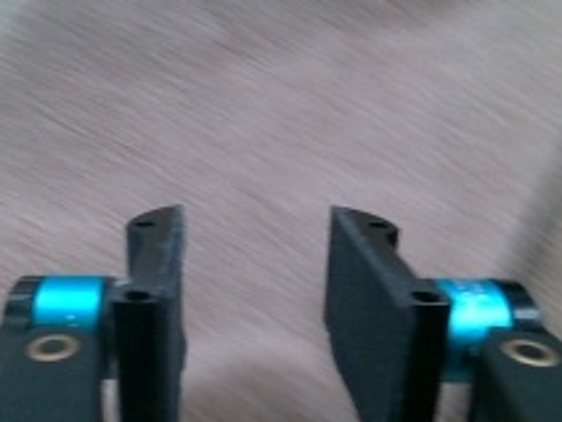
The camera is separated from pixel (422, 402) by 0.08 m.
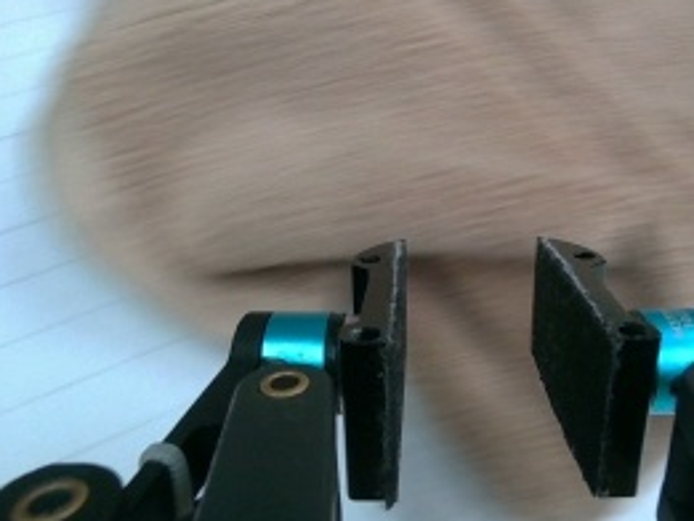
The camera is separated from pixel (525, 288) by 0.18 m.
